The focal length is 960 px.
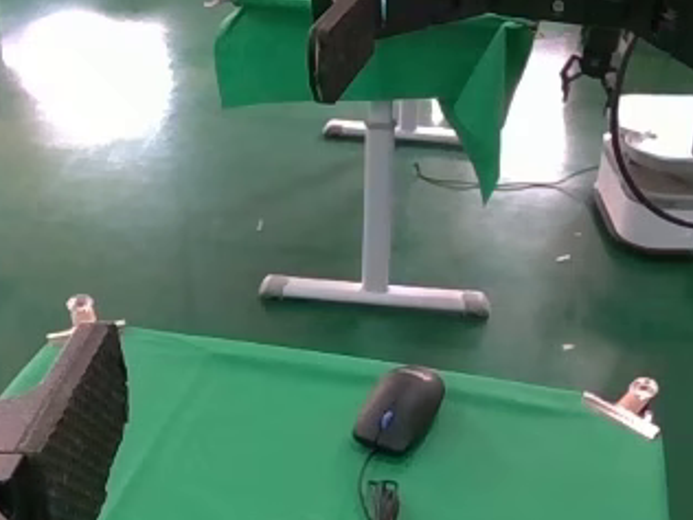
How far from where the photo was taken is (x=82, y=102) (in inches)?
122.86

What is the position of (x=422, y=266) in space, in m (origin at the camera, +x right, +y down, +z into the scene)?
(0.183, 0.018, 2.299)

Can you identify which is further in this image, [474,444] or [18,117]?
[18,117]

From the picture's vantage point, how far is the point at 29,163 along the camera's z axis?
275.0 cm

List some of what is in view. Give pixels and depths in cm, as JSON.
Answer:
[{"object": "black mouse", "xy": [400, 409], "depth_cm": 81.0}]

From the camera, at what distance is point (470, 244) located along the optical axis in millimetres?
2401

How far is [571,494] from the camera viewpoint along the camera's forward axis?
0.763 metres

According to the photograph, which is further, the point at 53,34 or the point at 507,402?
the point at 53,34

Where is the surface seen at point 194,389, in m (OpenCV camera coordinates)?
(-0.135, 0.116, 0.852)

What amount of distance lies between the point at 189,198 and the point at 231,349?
1727 mm

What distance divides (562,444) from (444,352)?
1216 mm

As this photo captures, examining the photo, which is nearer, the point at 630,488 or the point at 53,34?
the point at 630,488

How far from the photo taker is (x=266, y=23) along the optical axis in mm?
1741

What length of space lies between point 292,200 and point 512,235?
0.597 m

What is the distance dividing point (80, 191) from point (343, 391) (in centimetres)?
190.9

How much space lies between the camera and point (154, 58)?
11.369 ft

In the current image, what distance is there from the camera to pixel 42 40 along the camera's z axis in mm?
3610

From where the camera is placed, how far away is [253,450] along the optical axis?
0.790m
